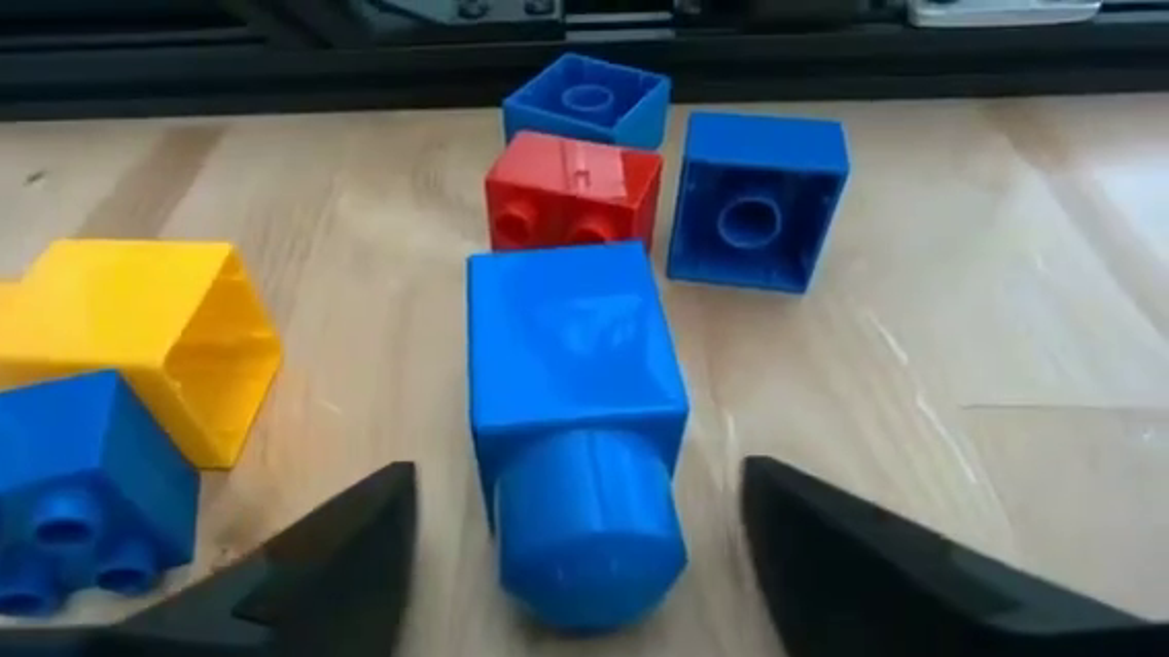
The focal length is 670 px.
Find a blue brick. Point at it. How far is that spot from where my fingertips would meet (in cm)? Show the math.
Where the fingertips would meet: at (578, 485), depth ≈ 10.9 cm
Blue brick: at (27, 493), depth ≈ 9.1 cm
Forward = object depth − fingertip depth = 9.1 − 10.9 = -1.8 cm
Right of the fingertips ≈ -7.8 cm
Down from the fingertips ≈ -0.2 cm
Distance = √(forward² + right² + down²) = √((-1.8)² + (-7.8)² + (-0.2)²) = 8.0 cm
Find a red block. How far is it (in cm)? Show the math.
Pixel: (573, 188)
Edge pixels: (486, 189), (657, 191)
Size in the image = √((657 − 486)² + (191 − 189)²) = 171 px
Physical size ≈ 3.3 cm
Depth = focal length × physical size ÷ size in the image = 670 × 3.3 ÷ 171 = 12.9 cm
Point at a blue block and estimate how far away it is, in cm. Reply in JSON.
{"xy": [573, 419], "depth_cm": 9.1}
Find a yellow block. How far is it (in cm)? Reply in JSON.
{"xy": [122, 338], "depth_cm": 10.8}
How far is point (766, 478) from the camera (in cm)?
9.8
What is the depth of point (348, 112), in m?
0.22
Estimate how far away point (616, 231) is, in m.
0.13
